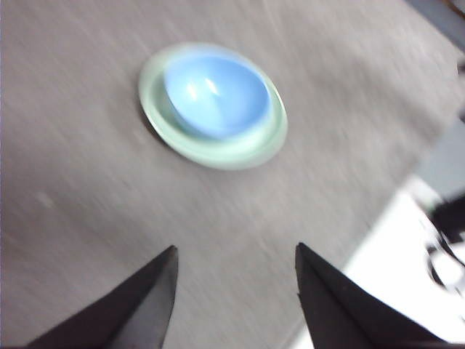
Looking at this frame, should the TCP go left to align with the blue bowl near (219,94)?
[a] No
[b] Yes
b
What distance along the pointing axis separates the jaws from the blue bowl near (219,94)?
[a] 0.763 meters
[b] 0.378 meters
b
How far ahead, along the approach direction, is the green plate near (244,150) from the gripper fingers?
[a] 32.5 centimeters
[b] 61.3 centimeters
a
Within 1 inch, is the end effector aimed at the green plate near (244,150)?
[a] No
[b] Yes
a
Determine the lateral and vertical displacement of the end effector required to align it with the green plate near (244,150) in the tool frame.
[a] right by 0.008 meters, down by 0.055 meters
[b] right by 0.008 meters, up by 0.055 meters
a
